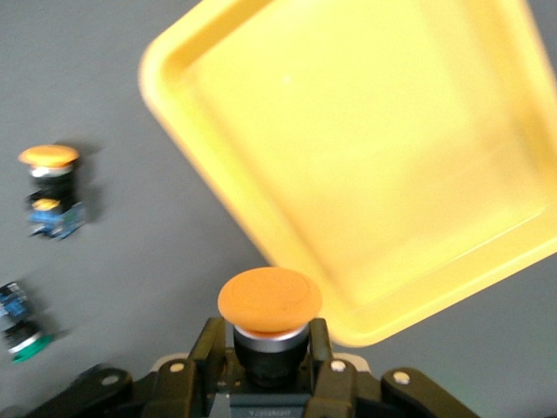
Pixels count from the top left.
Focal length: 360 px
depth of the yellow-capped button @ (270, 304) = 13 cm
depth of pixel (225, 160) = 31 cm
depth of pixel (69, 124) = 32 cm
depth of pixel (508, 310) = 38 cm
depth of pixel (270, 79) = 30 cm
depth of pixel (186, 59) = 29 cm
